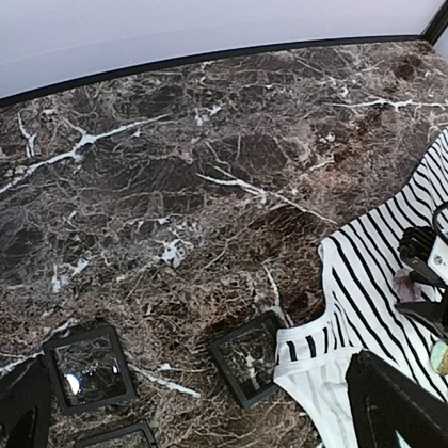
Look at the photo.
Operator: How far does the hand need to go straight ahead to be even with the garment located at <362, 319>?
A: 8 in B: 4 in
Robot: A
Operator: am i left of the garment located at <362, 319>
A: Yes B: No
Robot: A
